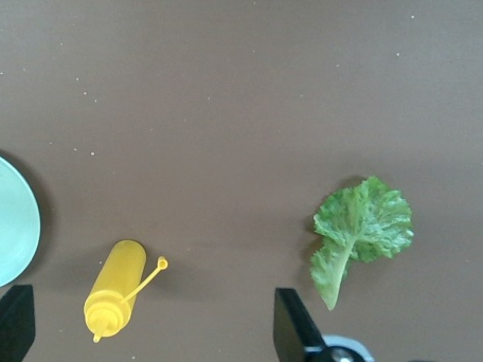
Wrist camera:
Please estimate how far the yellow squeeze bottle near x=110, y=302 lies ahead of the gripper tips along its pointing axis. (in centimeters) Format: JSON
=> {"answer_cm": 22.8}
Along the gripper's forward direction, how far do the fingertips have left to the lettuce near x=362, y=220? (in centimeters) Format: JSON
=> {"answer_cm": 33.7}
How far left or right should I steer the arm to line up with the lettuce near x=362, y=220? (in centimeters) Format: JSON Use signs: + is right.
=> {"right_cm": 23.6}
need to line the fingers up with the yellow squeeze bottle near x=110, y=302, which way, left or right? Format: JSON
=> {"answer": "left"}
